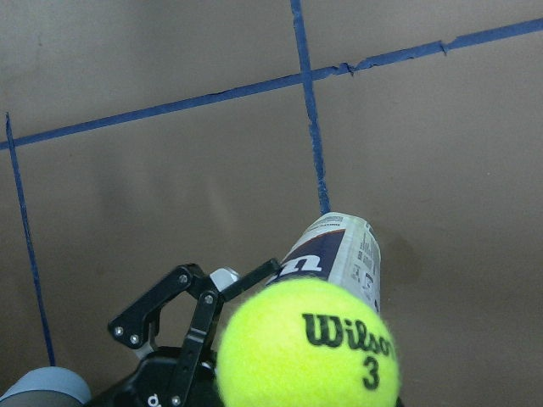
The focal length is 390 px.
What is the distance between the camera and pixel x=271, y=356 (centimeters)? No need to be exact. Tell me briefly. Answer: The scene depth at pixel x=271, y=356 is 13cm.
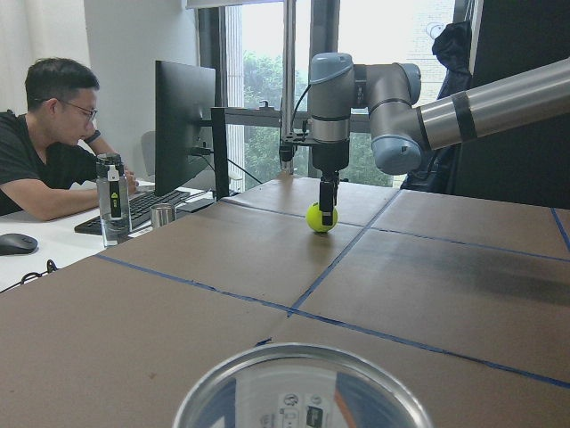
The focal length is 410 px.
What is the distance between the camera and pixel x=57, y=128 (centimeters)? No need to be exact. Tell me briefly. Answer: The scene depth at pixel x=57, y=128 is 138cm.
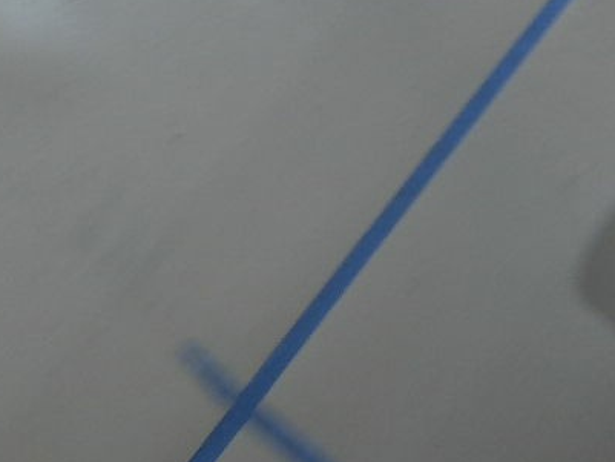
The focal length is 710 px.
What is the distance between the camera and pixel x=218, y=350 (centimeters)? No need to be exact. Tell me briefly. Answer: The scene depth at pixel x=218, y=350 is 35cm.
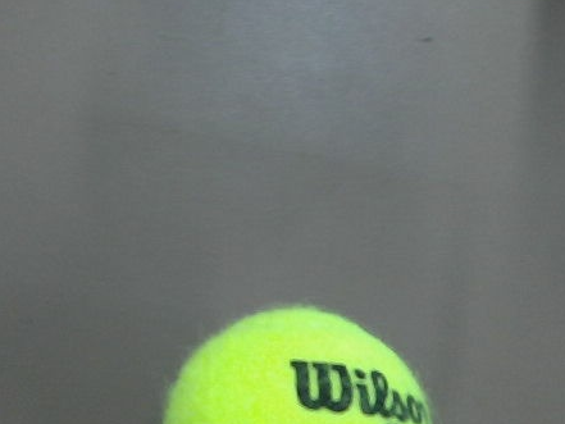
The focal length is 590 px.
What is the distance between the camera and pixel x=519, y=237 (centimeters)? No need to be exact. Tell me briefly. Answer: The scene depth at pixel x=519, y=237 is 30cm.
